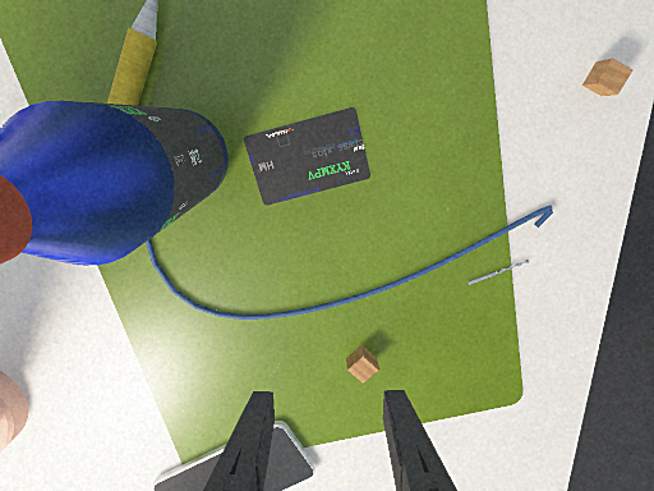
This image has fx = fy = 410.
Point x=316, y=297 — depth (centimeters)?
About 34.2 centimetres
What is the distance between the bottle located at x=101, y=177 and the marker located at x=136, y=58, measured point to point (centimeters)?
About 16.2 centimetres
Could you tell me how far apart the cube located at x=362, y=363 and the phone located at x=280, y=475 really are (centimeters)?
About 14.9 centimetres
How far does the phone located at x=280, y=475 lie from the point of view of this shot (centimeters)?
About 38.7 centimetres
What depth would a depth sensor at the camera report for the cube located at x=362, y=363 (centimeters)?
About 34.0 centimetres
